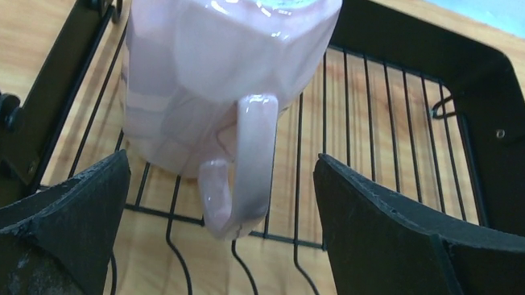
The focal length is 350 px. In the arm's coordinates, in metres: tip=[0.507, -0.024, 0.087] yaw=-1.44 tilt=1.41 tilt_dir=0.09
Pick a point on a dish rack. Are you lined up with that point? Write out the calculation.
Dish rack: at (409, 108)
Spot straight below the gripper: (221, 159)
Offset right in the image ~ 0.184 m
Offset up in the image ~ 0.096 m
Image right, in the arm's axes = (cos(yaw), sin(yaw)) = (cos(-1.44), sin(-1.44)) = (0.130, -0.991)
Image up, in the arm's axes = (-sin(yaw), cos(yaw)) = (0.991, 0.130)
Move = offset right * image right + offset up * image up = 0.184 * (0.130, -0.991) + 0.096 * (0.991, 0.130) = (0.119, -0.170) m
New position = tip + move = (0.507, -0.024) + (0.119, -0.170) = (0.626, -0.194) m
Distance to move = sqrt(0.119**2 + (-0.170)**2) = 0.208 m
Lined up (within 0.02 m)? 0.208 >= 0.02, so no
